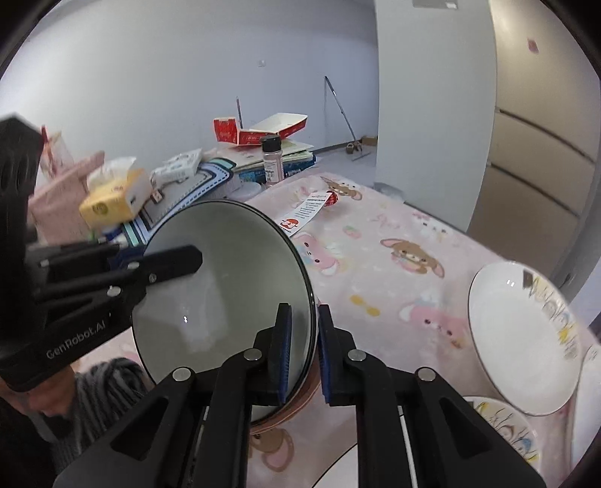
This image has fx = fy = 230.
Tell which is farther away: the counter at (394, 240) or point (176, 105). point (176, 105)
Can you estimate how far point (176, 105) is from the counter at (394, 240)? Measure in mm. 2207
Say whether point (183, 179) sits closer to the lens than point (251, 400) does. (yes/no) no
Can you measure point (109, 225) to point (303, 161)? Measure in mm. 427
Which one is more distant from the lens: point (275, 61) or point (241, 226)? point (275, 61)
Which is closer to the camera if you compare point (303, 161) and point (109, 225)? point (109, 225)
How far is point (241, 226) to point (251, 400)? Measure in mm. 91
